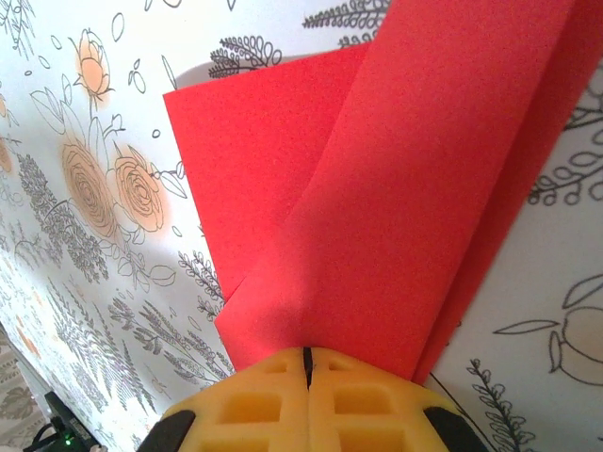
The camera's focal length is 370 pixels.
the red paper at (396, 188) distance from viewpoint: 6.1 cm
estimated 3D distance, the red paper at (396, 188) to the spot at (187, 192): 6.3 cm
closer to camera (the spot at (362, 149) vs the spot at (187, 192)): The spot at (362, 149)
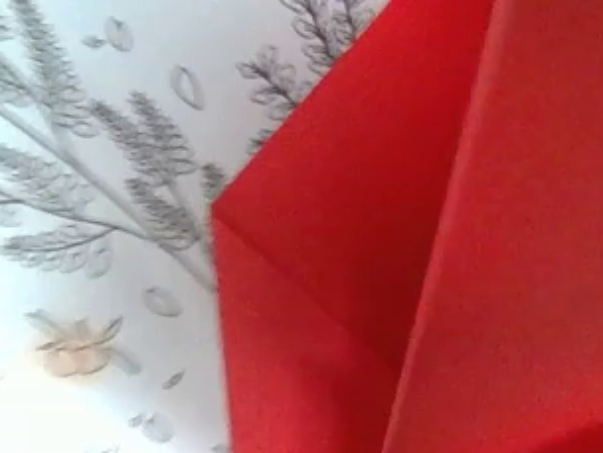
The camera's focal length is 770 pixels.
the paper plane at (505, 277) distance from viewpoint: 13.3 cm
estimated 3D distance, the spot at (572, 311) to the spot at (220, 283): 6.5 cm
